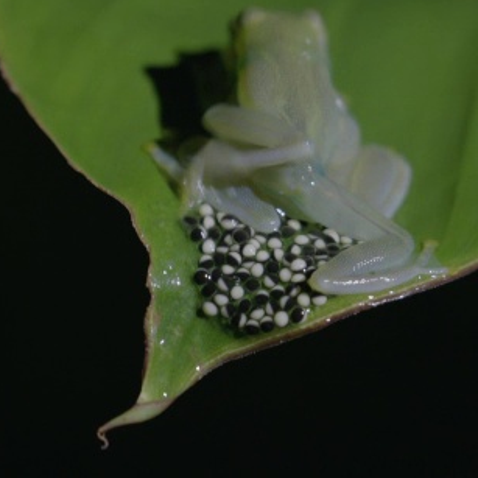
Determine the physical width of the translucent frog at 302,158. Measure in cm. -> 1.5
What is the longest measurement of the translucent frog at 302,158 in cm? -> 2.4
